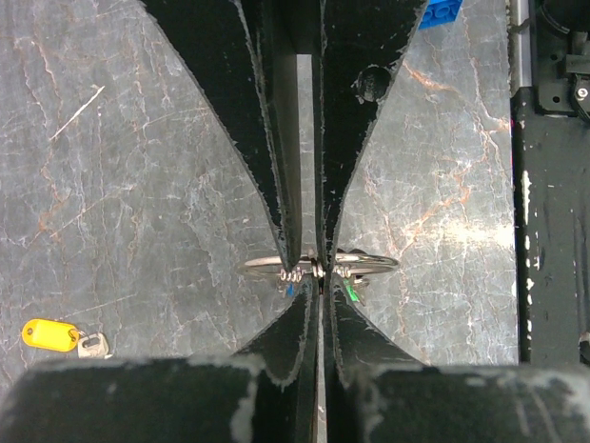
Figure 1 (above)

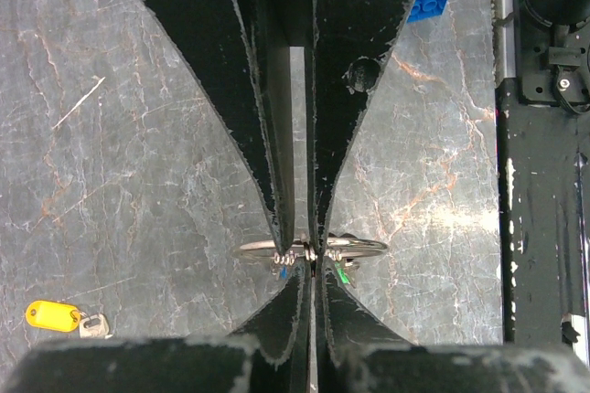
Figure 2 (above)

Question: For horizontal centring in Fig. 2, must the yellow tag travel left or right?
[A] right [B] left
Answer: A

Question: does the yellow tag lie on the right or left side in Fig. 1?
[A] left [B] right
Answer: A

